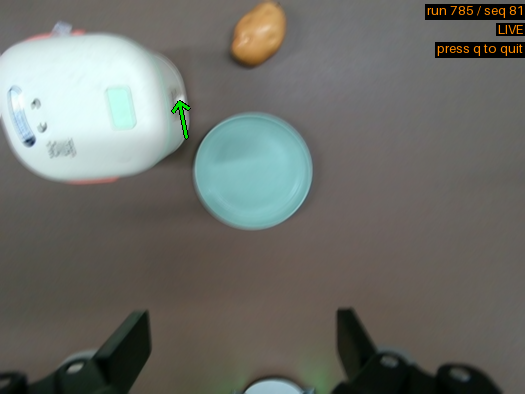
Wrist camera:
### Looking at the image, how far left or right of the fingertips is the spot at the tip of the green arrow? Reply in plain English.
From here, 114mm to the left.

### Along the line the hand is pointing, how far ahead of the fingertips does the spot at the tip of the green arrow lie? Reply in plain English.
Still 309mm.

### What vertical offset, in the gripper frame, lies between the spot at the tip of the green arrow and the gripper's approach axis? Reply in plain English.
Jog 149mm up.

